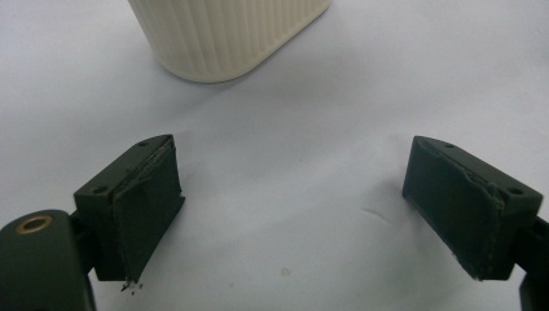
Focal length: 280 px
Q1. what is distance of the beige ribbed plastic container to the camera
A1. 9.8 cm

